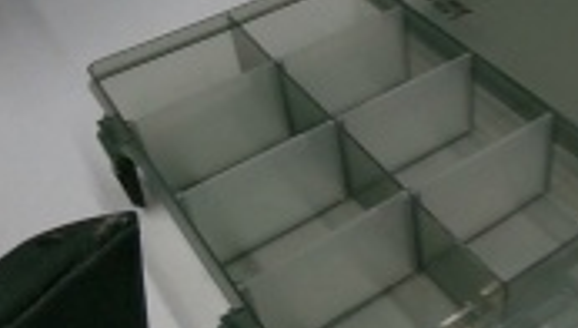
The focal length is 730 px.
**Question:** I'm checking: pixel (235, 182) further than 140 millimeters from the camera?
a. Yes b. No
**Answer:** a

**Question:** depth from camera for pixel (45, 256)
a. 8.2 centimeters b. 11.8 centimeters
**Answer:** a

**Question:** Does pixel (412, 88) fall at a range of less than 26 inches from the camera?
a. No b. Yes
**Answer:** b

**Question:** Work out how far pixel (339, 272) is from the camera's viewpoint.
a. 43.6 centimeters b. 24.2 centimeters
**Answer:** b

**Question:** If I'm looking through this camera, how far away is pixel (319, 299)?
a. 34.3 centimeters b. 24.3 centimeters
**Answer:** b

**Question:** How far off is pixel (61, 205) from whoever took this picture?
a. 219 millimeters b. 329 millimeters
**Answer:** b

